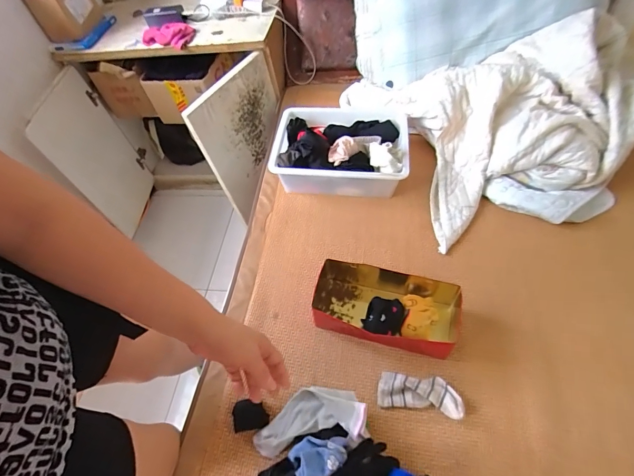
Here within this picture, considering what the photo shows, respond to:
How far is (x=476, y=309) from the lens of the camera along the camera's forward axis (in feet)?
2.471

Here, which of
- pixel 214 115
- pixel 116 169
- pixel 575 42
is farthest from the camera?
pixel 116 169

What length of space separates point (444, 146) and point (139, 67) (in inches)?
41.13

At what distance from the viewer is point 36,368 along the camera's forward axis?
1.155 ft

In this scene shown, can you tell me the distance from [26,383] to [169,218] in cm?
146.7

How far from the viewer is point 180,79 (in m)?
1.170

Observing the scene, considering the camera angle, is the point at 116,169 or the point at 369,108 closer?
the point at 369,108

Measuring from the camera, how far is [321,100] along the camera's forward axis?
1.255 meters

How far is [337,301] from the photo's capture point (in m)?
0.790

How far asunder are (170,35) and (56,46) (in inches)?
16.35

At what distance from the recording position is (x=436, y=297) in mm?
744

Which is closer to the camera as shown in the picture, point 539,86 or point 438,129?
point 539,86

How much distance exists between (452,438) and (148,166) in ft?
5.101

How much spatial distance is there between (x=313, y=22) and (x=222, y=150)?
1.911ft

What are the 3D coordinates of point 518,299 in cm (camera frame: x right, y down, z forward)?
(44.3, 13.6, 76.1)

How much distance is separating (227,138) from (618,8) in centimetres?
123.4

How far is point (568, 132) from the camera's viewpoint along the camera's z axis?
0.812 m

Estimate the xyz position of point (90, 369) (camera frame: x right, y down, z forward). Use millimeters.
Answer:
(-389, 226, 595)

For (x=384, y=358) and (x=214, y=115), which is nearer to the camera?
(x=384, y=358)

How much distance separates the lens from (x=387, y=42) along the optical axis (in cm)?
103.2

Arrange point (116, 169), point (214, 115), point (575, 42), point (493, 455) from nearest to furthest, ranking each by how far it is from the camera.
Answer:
point (493, 455) → point (575, 42) → point (214, 115) → point (116, 169)

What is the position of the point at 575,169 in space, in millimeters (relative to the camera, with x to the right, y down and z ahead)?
(615, -163, 825)

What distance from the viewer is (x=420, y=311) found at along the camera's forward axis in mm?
713
